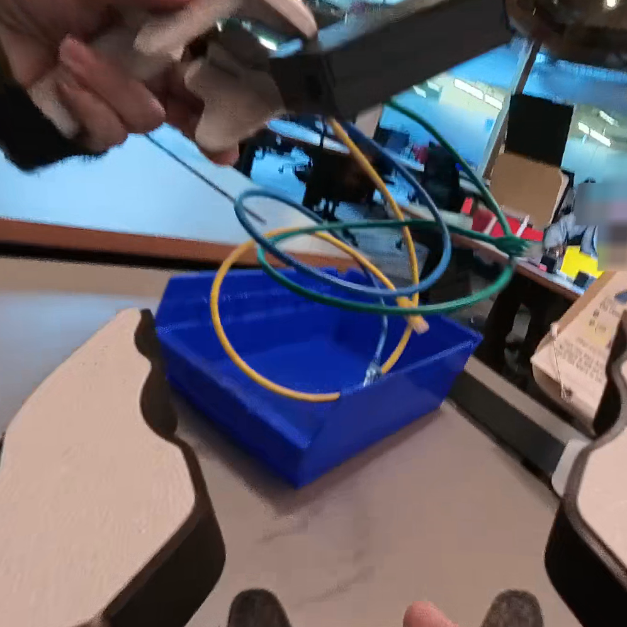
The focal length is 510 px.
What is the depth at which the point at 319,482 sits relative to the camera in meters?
0.433

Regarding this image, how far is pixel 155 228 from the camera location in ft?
2.626

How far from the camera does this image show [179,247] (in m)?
0.793

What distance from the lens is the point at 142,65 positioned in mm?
255

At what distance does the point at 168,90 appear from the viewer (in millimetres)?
283

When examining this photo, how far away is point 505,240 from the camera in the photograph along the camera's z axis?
40.2 centimetres

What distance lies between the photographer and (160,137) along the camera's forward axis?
1.611 metres

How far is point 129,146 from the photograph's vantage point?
1.344 m
